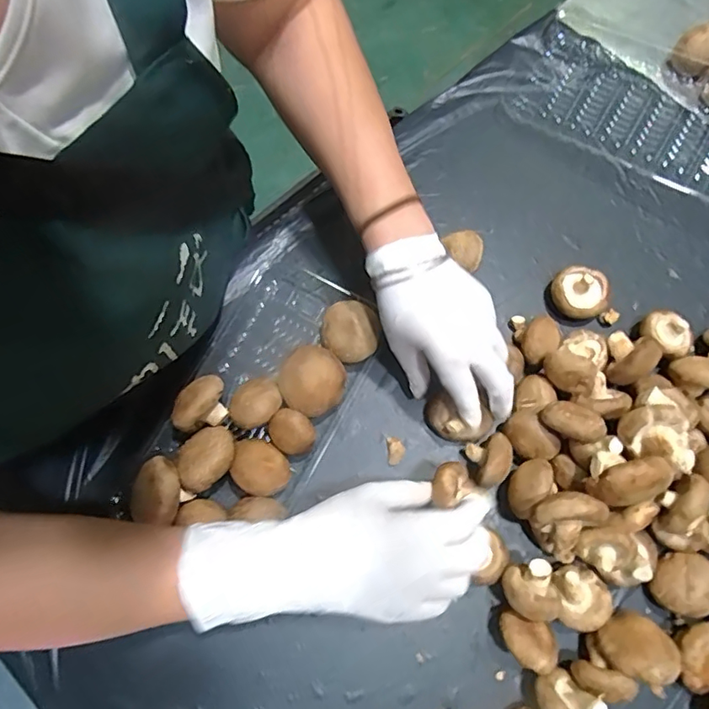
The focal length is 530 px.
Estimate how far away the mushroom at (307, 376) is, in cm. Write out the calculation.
Edges: (311, 344), (311, 418)
Real span ≈ 5.9 cm
Span in pixels = 418 - 344 = 74 px
Depth = focal length · real span / span in pixels = 530 · 5.9 / 74 = 42.3 cm
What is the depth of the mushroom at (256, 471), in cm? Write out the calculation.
Edges: (229, 471), (291, 471)
Real span ≈ 4.7 cm
Span in pixels = 291 - 229 = 62 px
Depth = focal length · real span / span in pixels = 530 · 4.7 / 62 = 40.2 cm
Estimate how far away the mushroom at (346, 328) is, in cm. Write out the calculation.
Edges: (349, 299), (349, 364)
Real span ≈ 5.3 cm
Span in pixels = 364 - 299 = 65 px
Depth = focal length · real span / span in pixels = 530 · 5.3 / 65 = 43.2 cm
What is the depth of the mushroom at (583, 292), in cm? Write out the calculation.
Edges: (549, 292), (609, 292)
Real span ≈ 5.0 cm
Span in pixels = 609 - 549 = 60 px
Depth = focal length · real span / span in pixels = 530 · 5.0 / 60 = 44.2 cm
